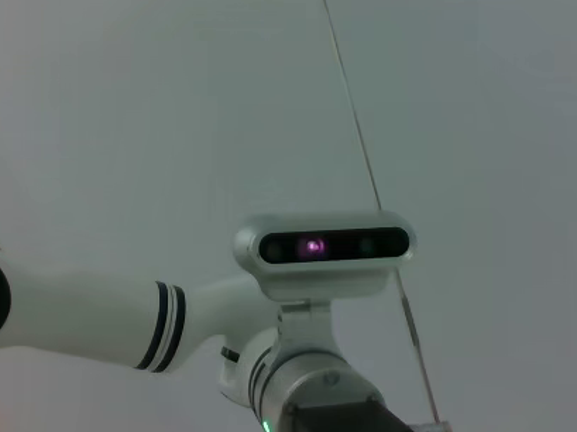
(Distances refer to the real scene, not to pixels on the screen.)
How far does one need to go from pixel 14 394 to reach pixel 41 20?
32.8cm

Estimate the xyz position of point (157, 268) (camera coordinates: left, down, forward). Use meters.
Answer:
(0.115, 0.047, 0.752)

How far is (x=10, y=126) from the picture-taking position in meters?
0.745

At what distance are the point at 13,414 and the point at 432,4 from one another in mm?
514

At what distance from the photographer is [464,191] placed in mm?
751

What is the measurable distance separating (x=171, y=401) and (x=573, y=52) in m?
0.465

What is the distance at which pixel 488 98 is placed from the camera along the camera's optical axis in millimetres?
749

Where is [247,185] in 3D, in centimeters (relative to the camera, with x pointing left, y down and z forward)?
(3.6, -2.7, 75.1)

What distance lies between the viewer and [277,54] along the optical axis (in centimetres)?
75.0

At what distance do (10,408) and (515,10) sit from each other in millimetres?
563

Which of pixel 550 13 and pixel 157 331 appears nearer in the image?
pixel 157 331

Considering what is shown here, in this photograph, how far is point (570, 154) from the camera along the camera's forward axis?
2.455 ft

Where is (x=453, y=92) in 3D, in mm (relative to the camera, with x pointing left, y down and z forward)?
(-145, -109, 750)

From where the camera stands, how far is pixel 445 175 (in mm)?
751

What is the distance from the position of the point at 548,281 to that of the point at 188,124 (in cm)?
34.4

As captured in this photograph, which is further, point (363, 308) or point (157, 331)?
point (363, 308)

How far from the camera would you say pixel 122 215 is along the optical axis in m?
0.750

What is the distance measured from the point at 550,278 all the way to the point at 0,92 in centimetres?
50.6

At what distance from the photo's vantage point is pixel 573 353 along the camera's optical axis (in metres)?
0.751

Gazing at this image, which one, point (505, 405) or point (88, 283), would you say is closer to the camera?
point (88, 283)

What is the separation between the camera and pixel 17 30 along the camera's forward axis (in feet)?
2.436
